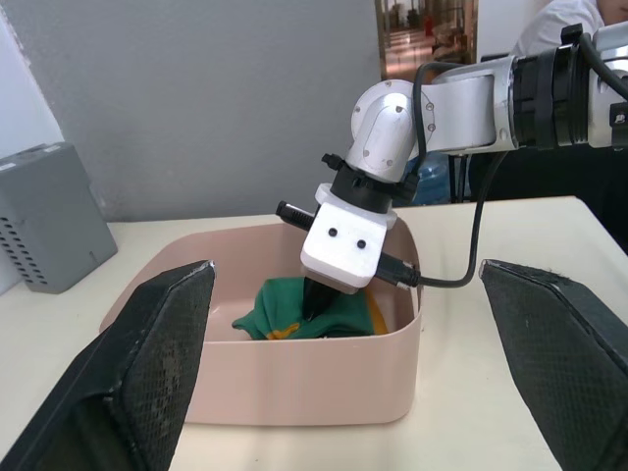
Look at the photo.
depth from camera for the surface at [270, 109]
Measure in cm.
It's roughly 65.7 cm from the lens.
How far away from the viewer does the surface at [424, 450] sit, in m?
That's 0.269 m.
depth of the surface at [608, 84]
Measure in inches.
Close to 8.5 in.
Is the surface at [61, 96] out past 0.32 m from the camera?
yes
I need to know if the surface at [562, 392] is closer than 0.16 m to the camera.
yes
